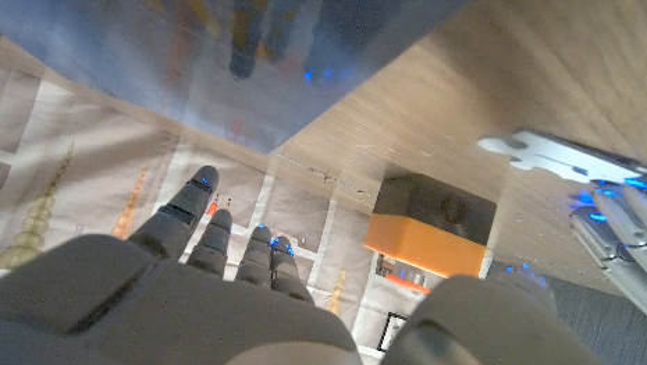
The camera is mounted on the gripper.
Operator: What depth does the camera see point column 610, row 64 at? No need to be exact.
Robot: 89mm, roughly.
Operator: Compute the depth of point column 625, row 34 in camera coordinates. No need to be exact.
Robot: Roughly 79mm from the viewpoint.
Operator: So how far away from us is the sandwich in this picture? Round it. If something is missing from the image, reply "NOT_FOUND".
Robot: NOT_FOUND
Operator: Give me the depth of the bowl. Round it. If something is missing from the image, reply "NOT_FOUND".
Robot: NOT_FOUND
